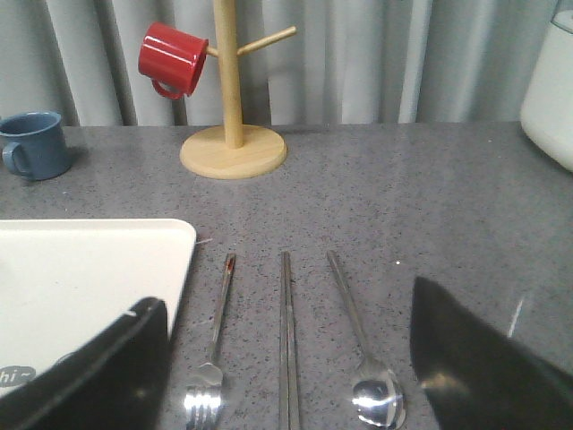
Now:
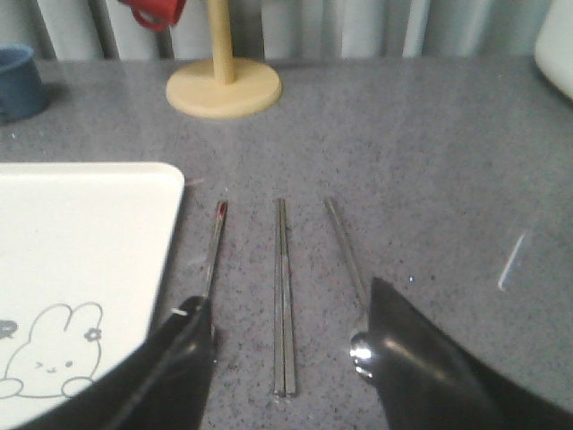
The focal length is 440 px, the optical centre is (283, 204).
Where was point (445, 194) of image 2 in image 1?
[441, 249]
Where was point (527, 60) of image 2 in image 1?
[515, 126]
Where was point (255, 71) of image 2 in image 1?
[262, 135]
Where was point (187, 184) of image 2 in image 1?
[198, 239]
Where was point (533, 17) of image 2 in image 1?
[518, 87]
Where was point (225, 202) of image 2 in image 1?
[233, 257]
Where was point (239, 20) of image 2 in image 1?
[248, 90]
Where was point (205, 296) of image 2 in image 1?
[213, 344]
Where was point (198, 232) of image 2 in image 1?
[207, 284]
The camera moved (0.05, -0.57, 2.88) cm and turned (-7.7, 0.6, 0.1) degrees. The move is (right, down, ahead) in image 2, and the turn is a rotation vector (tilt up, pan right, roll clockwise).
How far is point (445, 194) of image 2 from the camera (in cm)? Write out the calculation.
In image 1: (441, 249)
Lens distortion: small
With the camera's turn undone = (441, 249) rotated by (7.7, -0.6, -0.1) degrees = (435, 189)
Parallax in x = 435 - 445 = -10 px
Pixels from centre = 435 - 283 = 152 px
Depth = (focal length × move right - pixels from centre × move ahead) / parallax = (440 × 0.05 - 152 × 2.88) / (-10) = (22 - 437.76) / (-10) = -415.76 / (-10) = 41.6 cm
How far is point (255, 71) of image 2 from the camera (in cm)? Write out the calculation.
In image 1: (262, 135)
Lens distortion: small
With the camera's turn undone = (262, 135) rotated by (7.7, -0.6, -0.1) degrees = (256, 73)
Parallax in y = 73 - 71 = 2 px, too small to triangulate
Depth ≈ 58.6 cm
